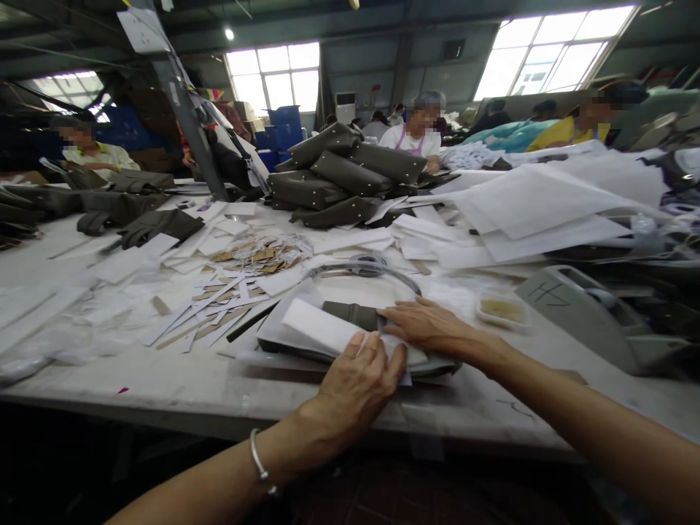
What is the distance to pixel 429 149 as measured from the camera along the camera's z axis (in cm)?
148.0

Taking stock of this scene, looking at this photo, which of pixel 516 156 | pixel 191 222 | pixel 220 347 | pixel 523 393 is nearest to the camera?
pixel 523 393

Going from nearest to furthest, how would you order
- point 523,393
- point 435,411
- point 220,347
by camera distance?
point 523,393 → point 435,411 → point 220,347

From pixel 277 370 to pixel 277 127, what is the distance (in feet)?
15.997

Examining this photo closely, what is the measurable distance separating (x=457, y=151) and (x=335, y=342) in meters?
1.683

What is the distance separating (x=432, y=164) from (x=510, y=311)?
1.419 meters

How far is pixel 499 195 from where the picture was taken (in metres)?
0.604

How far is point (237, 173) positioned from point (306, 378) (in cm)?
85.2

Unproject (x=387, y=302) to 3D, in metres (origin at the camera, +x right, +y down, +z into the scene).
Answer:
(0.073, 0.109, 0.481)

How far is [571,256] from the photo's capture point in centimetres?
54.8

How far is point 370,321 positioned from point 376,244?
1.077 ft

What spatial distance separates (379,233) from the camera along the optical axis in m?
0.696

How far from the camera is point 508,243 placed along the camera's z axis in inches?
22.67

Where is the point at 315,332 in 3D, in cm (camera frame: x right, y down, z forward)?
(-5.2, 13.2, 32.5)

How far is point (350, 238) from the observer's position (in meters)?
0.704

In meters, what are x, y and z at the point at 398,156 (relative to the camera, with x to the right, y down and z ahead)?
(0.159, -0.477, 0.766)

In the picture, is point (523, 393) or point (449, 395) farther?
point (449, 395)

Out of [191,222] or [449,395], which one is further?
[191,222]

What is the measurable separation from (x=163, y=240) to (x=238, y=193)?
0.450 metres

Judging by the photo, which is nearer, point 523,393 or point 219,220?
point 523,393

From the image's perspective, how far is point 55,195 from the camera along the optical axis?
902mm

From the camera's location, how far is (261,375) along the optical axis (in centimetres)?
36.3

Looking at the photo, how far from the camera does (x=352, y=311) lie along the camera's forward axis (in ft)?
1.431
